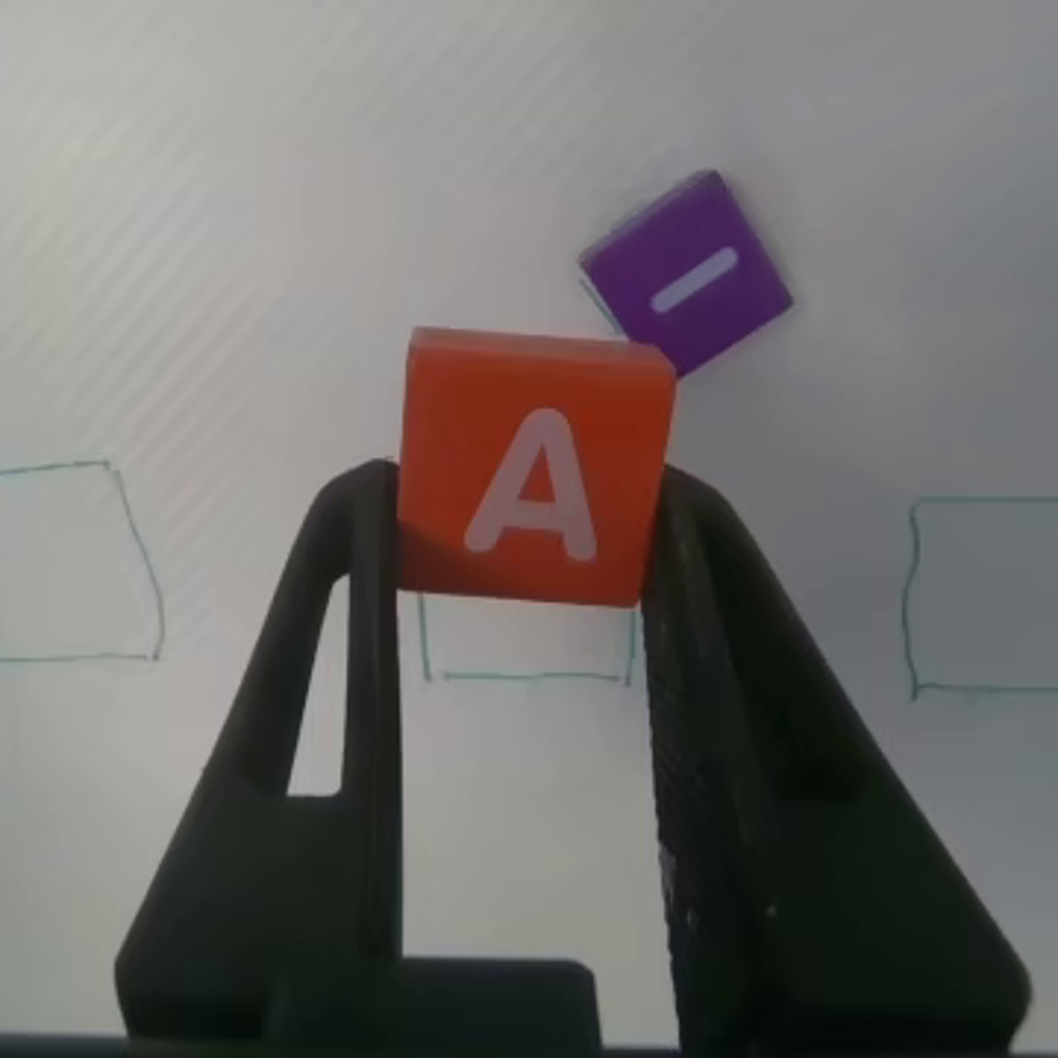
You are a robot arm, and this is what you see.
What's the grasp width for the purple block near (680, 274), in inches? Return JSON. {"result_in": 1.1}
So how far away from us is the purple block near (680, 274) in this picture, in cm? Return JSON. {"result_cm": 17.8}
